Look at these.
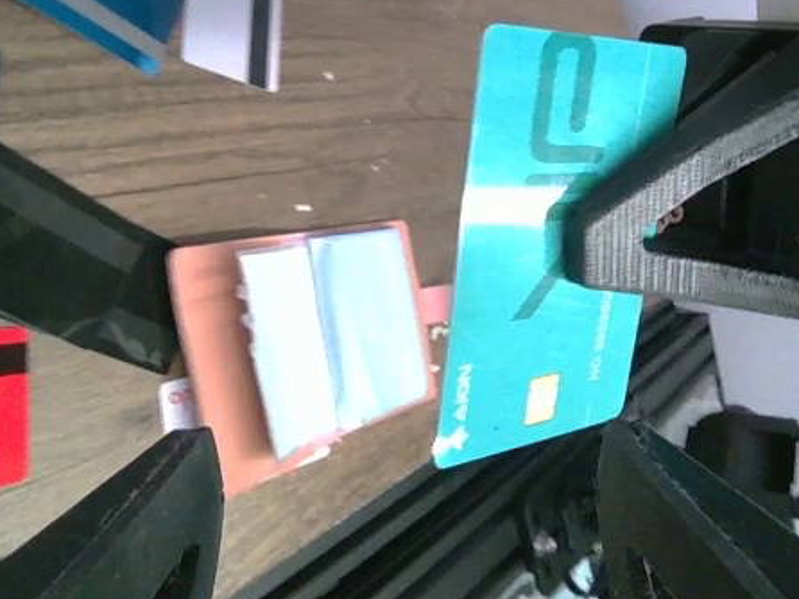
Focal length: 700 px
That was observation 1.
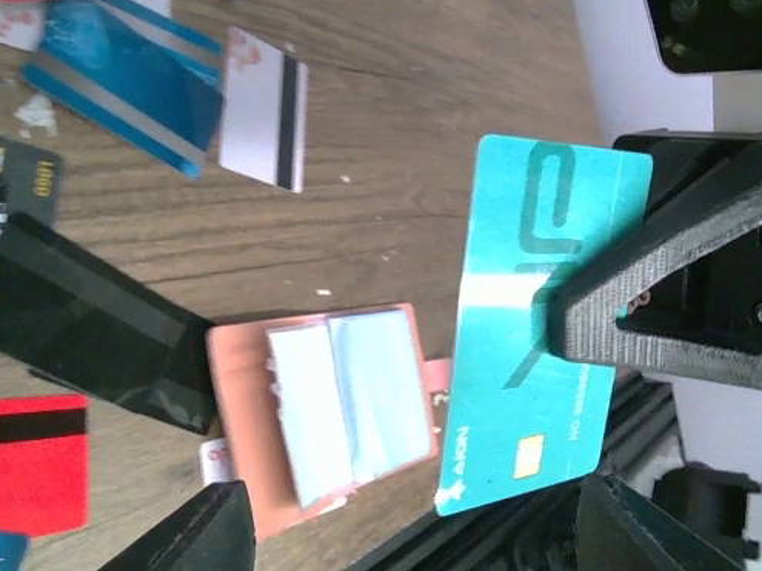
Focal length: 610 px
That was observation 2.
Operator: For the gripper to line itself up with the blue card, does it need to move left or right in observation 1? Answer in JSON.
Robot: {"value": "right"}
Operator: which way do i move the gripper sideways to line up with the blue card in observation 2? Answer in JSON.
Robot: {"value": "right"}
